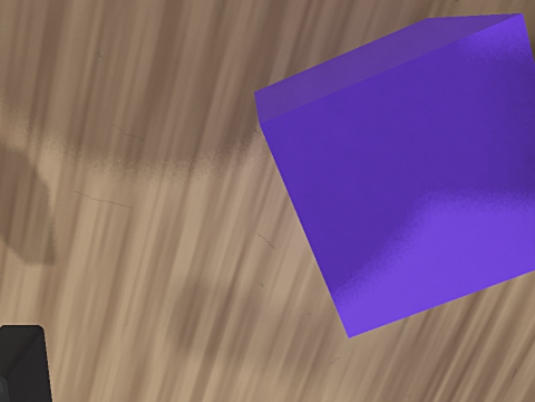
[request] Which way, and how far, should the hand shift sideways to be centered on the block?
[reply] right: 1.6 cm
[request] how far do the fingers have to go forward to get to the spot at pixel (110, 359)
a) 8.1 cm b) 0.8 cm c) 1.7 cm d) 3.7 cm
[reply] d)
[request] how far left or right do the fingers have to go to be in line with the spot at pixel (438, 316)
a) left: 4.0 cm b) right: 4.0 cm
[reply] b)
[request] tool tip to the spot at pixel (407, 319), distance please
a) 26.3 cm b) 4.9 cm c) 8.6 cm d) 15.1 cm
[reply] b)
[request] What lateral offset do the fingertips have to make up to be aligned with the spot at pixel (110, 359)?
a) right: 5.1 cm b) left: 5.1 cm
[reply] b)
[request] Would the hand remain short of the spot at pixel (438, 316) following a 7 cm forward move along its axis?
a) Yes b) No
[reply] b)
